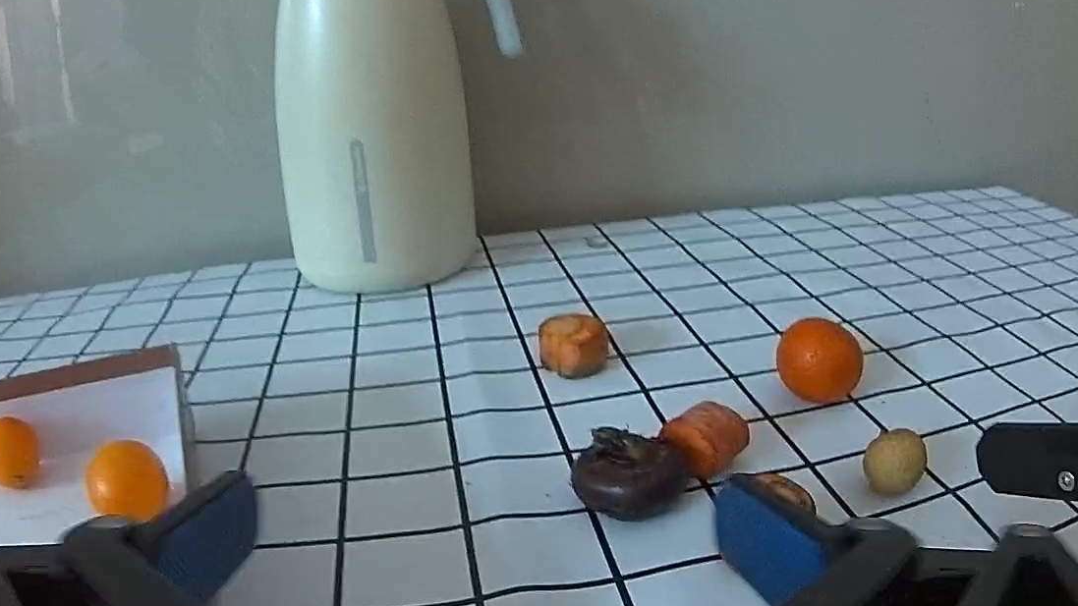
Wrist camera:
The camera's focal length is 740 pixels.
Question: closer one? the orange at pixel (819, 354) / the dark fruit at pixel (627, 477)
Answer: The dark fruit.

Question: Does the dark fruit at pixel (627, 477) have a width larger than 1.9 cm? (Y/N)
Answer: Y.

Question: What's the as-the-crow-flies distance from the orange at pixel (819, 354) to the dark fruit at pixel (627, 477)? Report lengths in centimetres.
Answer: 12.1 cm.

